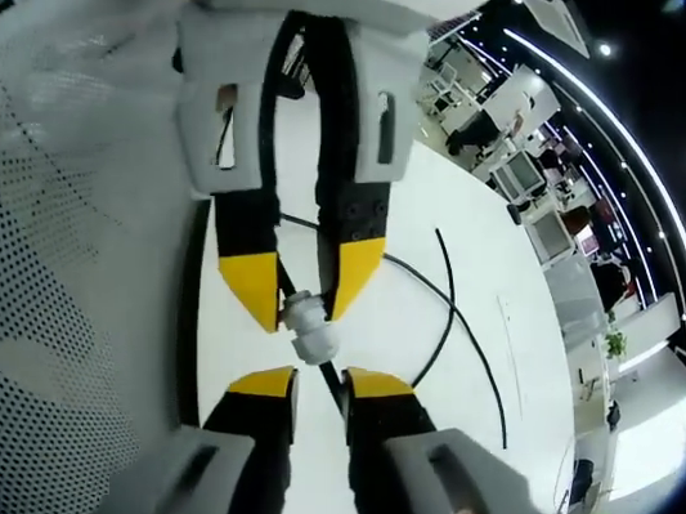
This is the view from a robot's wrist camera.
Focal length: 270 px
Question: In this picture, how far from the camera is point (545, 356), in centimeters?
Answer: 58.8 cm

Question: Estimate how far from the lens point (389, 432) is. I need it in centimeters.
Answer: 6.5 cm

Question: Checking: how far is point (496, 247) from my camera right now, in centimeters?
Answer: 65.1 cm

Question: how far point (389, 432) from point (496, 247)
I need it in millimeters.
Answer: 714 mm

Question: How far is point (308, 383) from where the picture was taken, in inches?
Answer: 9.1 in

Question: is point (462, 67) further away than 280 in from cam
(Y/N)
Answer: N

